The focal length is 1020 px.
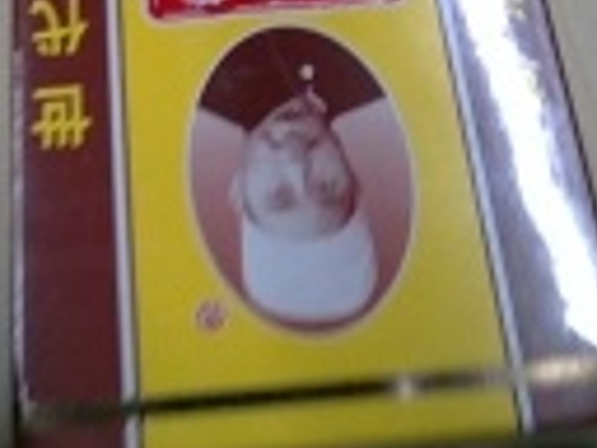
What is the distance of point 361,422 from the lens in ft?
0.334

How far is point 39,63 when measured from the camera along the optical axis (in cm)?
11.1

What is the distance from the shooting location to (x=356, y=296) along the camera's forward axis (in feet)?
0.346

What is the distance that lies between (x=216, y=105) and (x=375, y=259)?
0.024 metres

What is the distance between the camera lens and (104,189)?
10.7 centimetres

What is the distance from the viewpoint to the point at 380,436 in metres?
0.102

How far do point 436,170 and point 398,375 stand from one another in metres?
0.022

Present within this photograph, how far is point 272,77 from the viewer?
0.112m

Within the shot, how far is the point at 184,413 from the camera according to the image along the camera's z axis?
0.101m

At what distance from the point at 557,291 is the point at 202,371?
0.122 ft

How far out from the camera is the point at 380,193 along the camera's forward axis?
0.357ft

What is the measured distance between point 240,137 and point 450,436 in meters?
0.037

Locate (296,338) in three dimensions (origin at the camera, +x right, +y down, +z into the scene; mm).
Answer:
(0, 11, 104)

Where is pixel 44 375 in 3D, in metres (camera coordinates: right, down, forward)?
(-0.025, 0.015, 0.100)

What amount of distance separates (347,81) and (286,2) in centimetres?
1.2

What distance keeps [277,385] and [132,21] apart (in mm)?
44

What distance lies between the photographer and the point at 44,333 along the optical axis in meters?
0.102

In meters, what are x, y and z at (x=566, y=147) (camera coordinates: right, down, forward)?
(0.029, -0.009, 0.112)
